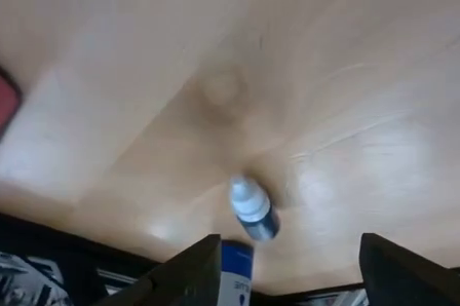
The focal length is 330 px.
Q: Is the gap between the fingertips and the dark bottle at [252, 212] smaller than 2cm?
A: no
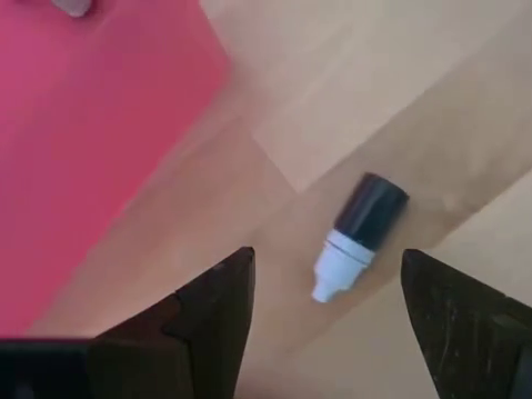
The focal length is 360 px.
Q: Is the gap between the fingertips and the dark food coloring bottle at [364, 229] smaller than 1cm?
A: no
